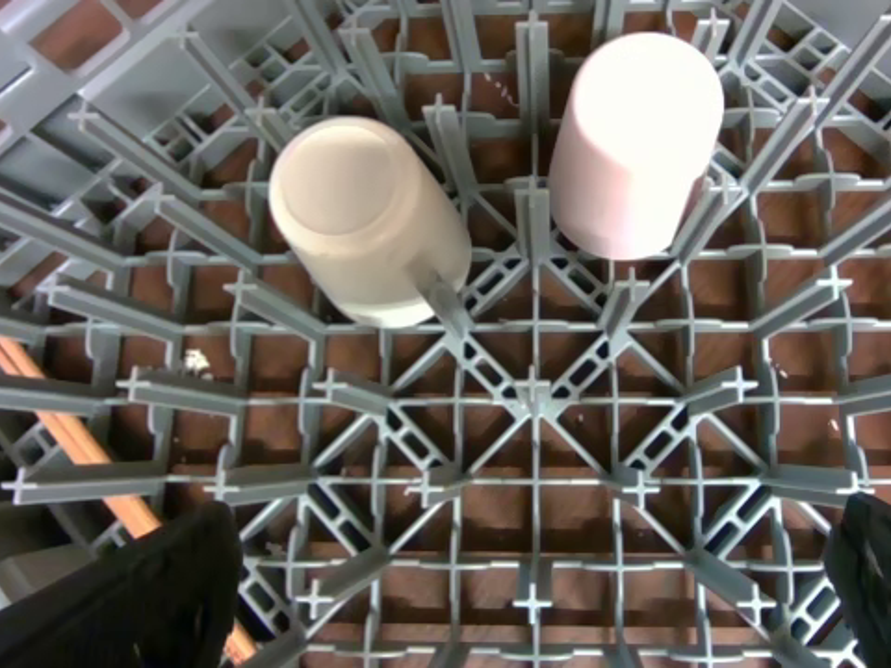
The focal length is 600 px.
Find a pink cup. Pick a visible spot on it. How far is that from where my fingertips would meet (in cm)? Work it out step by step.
Where the fingertips would meet: at (524, 552), depth ≈ 9.5 cm
Pink cup: at (645, 112), depth ≈ 22.0 cm
Forward = object depth - fingertip depth = 22.0 - 9.5 = 12.5 cm
Right of the fingertips ≈ 4.4 cm
Down from the fingertips ≈ -11.5 cm
Straight-line distance = sqrt(forward^2 + right^2 + down^2) = sqrt(12.5^2 + 4.4^2 + (-11.5)^2) = 17.5 cm
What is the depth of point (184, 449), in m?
0.308
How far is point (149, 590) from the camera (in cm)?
7.4
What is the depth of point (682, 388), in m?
0.294
